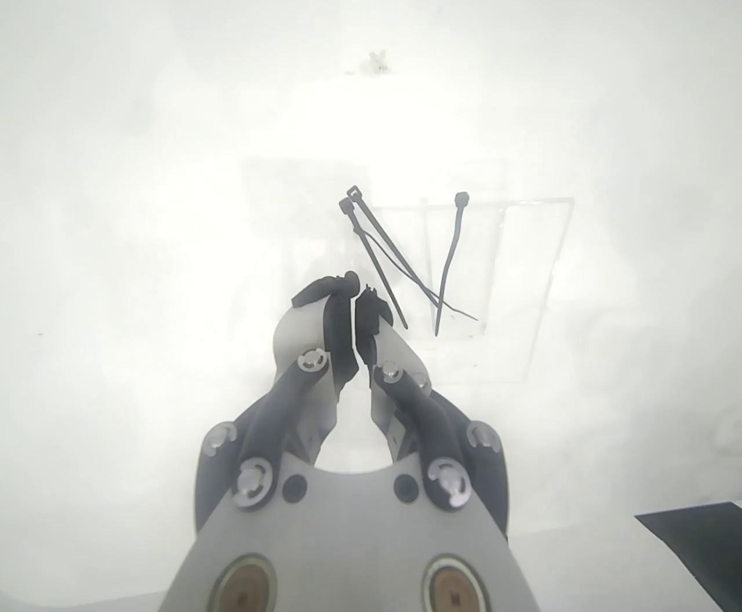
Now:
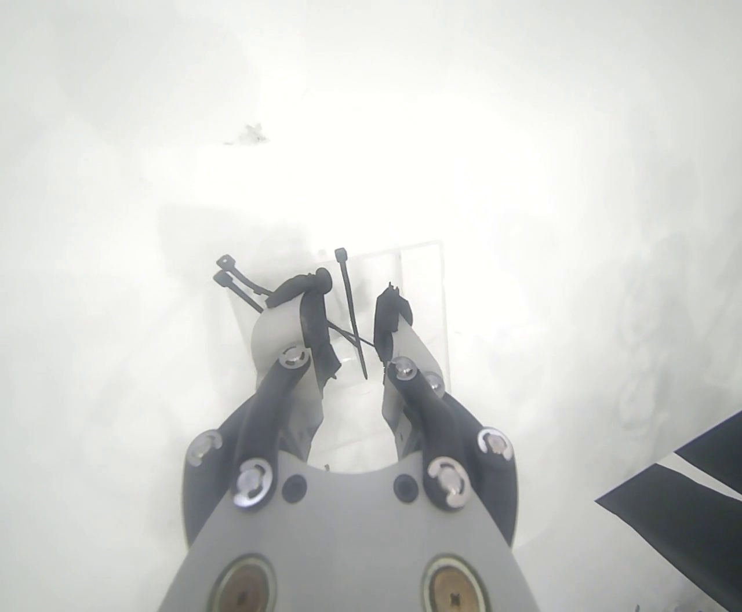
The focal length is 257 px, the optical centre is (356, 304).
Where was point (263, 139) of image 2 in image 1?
[385, 69]
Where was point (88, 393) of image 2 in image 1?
[207, 300]
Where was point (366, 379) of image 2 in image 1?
[437, 336]
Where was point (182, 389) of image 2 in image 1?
[276, 312]
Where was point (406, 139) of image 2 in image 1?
[545, 74]
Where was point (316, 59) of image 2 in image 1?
out of view
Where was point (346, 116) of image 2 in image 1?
[481, 42]
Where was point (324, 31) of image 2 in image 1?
out of view
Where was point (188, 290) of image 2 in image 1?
[292, 223]
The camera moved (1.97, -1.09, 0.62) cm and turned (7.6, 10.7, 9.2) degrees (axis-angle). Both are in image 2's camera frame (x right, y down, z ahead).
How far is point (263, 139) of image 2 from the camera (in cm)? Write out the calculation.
Same point in image 1: (385, 69)
Lens distortion: small
Without the rotation = (385, 69) rotated by (-7.6, -10.7, -9.2) degrees = (305, 126)
Parallax in x = 305 - 263 = 42 px
Pixels from centre = 305 - 356 = -51 px
Depth = (focal length · move right - pixels from centre · move ahead) / parallax = (257 · 1.97 - (-51) · 0.62) / 42 = (506.29 - (-31.62)) / 42 = 537.91 / 42 = 12.8 cm
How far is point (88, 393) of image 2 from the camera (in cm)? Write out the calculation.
Same point in image 1: (207, 300)
Lens distortion: small
Without the rotation = (207, 300) rotated by (-7.6, -10.7, -9.2) degrees = (136, 368)
Parallax in x = 136 - 88 = 48 px
Pixels from centre = 136 - 356 = -220 px
Depth = (focal length · move right - pixels from centre · move ahead) / parallax = (257 · 1.97 - (-220) · 0.62) / 48 = (506.29 - (-136.4)) / 48 = 642.69 / 48 = 13.4 cm
